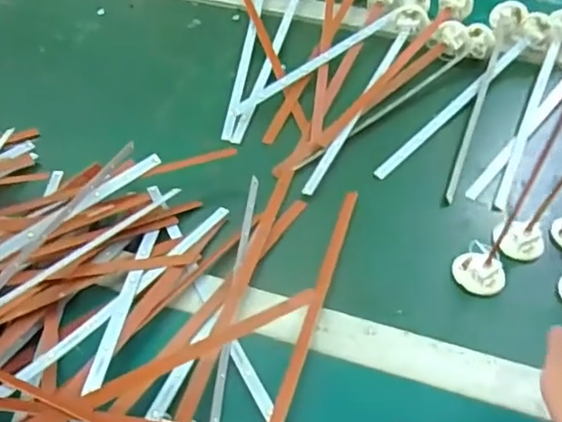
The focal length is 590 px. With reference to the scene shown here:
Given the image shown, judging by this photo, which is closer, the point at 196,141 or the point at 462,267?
the point at 462,267

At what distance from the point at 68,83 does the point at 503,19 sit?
49.8 centimetres

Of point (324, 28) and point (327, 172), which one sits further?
point (324, 28)

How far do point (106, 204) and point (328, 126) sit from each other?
24.2 cm

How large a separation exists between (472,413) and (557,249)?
0.195m

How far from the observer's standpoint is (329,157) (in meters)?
0.575

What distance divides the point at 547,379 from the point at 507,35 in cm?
49.1

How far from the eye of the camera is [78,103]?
2.054ft

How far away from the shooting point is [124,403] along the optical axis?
36.3 cm

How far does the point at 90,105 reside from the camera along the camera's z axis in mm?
623

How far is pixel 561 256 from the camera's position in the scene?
21.11 inches

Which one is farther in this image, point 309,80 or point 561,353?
point 309,80

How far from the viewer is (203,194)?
1.762ft

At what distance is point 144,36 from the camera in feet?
2.376

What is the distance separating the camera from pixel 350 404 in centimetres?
40.4

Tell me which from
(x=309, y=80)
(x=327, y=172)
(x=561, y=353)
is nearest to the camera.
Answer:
(x=561, y=353)

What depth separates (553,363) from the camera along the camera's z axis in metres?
0.352

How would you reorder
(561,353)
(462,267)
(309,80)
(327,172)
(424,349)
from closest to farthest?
(561,353) → (424,349) → (462,267) → (327,172) → (309,80)

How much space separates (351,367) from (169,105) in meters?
0.347

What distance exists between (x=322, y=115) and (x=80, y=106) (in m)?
0.255

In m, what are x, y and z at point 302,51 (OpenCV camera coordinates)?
(0.021, -0.178, 0.692)

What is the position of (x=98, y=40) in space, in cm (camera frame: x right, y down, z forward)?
(-22.4, -20.7, 71.5)

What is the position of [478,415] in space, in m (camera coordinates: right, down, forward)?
(0.130, 0.137, 0.408)
